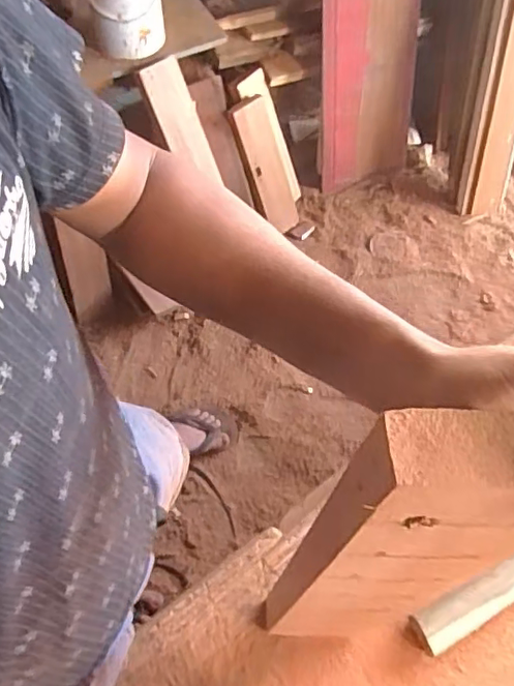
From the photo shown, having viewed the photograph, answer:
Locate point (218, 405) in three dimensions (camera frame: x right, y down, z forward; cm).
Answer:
(-10.6, 14.8, 158.2)

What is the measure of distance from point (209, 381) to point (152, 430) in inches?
33.13

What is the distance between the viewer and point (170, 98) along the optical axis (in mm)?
1373

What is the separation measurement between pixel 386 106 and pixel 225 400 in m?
1.001

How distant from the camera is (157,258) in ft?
1.346

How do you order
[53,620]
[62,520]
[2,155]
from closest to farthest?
1. [2,155]
2. [62,520]
3. [53,620]

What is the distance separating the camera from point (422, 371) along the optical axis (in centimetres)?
33.0

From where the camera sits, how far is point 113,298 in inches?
63.22

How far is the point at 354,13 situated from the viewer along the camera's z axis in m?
1.476

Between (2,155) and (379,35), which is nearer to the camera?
(2,155)

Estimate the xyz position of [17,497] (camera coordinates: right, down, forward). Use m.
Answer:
(-0.116, 0.071, 0.290)

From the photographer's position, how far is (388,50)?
1.571 m

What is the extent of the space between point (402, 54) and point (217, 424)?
1151mm

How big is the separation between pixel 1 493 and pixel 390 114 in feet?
5.729

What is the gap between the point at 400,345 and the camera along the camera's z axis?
0.338 m

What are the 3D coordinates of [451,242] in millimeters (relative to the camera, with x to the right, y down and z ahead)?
(612, -331, 1875)

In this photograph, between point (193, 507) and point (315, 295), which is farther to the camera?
point (193, 507)

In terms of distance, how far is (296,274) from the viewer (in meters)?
0.375

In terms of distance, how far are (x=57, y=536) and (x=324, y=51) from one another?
1.573m

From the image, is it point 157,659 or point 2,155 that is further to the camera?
point 157,659

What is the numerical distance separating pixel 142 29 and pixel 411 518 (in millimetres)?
1292

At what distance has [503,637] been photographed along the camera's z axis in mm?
836

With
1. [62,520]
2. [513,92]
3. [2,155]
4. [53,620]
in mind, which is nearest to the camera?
[2,155]
